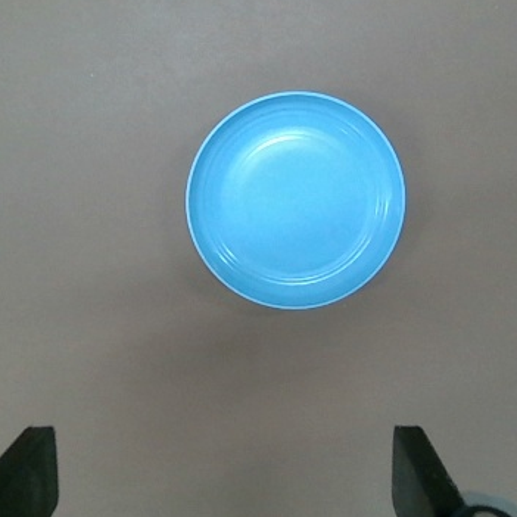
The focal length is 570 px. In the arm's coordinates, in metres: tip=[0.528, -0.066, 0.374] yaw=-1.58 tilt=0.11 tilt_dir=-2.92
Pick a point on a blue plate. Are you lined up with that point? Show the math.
Blue plate: pixel (295, 190)
Going straight down, the gripper lands at: (241, 212)
Error right in the picture ~ 0.050 m
Error up in the picture ~ 0.019 m
Picture right, in the arm's axes = (cos(yaw), sin(yaw)) = (cos(-1.58), sin(-1.58)) = (-0.009, -1.000)
Picture up, in the arm's axes = (-sin(yaw), cos(yaw)) = (1.000, -0.009)
Move = error right * picture right + error up * picture up = 0.050 * (-0.009, -1.000) + 0.019 * (1.000, -0.009) = (0.019, -0.050) m
Goal = tip + move = (0.528, -0.066) + (0.019, -0.050) = (0.547, -0.116) m
Length of the move = sqrt(0.019**2 + (-0.050)**2) = 0.053 m
Lined up (within 0.02 m)? 0.053 >= 0.02, so no
